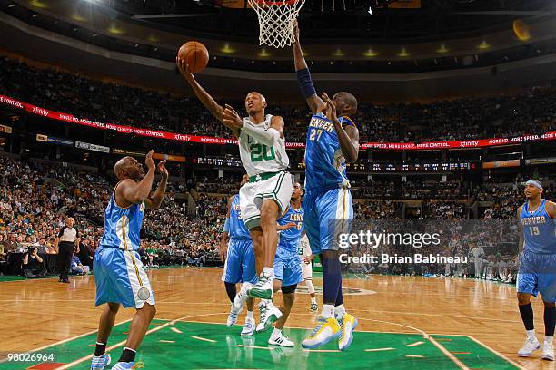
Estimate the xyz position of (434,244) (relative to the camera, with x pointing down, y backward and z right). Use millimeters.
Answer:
(2970, -24359, 7821)

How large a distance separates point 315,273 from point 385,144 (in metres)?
16.5

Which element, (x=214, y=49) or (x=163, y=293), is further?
(x=214, y=49)

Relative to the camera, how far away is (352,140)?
4.67m

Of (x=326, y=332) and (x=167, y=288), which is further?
(x=167, y=288)

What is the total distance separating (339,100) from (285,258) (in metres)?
2.81

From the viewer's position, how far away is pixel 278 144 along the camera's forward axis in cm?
528

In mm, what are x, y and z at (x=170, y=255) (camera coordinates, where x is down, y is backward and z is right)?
(3831, -26562, -5858)

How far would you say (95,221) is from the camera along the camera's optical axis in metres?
27.0

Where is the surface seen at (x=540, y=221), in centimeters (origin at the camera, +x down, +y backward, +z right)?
(48, -632, 340)

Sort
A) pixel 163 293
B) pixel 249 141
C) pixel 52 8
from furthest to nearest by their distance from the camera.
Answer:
pixel 52 8 > pixel 163 293 > pixel 249 141

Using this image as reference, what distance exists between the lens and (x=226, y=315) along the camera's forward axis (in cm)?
865

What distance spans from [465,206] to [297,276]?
30939 mm

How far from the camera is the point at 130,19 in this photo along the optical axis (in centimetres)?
3350

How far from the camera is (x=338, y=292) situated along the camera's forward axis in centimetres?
478

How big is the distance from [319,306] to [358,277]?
12104mm

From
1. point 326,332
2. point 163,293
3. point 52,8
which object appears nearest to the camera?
point 326,332

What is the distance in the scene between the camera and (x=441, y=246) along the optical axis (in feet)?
78.8

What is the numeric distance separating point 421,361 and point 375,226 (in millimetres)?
22379

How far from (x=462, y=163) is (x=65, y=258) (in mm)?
29333

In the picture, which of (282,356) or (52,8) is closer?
(282,356)

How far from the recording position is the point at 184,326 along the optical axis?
7184mm

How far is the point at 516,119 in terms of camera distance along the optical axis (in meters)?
35.5
